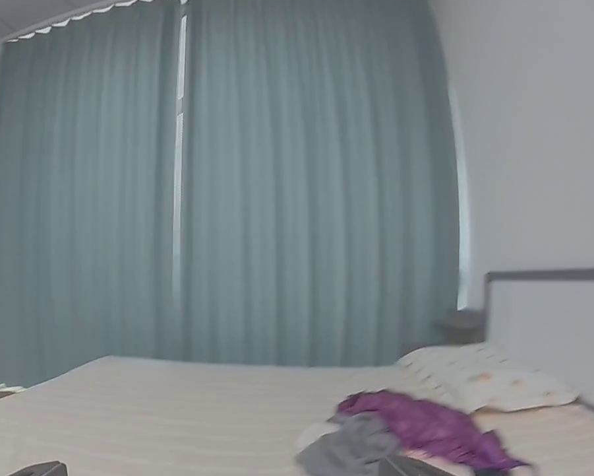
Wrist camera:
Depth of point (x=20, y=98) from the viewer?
2.03 m.
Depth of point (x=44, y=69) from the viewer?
2.07 m.
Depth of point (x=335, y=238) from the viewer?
1.97 m.
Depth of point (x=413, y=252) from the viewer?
1.98 m.
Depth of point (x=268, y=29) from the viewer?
2.11 m.
